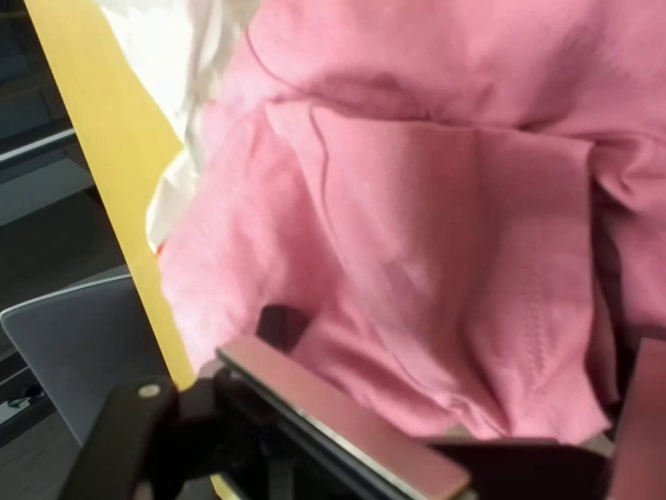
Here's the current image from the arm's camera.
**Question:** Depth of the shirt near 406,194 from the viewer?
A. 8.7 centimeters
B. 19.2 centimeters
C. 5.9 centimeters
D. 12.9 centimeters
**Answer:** D

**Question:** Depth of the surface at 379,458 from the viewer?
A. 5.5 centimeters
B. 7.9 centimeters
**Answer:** B

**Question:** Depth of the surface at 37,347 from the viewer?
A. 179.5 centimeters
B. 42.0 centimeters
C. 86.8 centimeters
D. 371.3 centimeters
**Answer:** C

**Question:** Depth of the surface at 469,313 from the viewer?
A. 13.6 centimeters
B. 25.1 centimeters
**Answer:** A

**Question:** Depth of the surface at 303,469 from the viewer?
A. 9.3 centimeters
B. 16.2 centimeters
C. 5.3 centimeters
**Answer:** A

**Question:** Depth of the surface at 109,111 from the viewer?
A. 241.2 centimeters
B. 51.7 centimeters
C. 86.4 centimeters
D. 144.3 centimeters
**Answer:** B

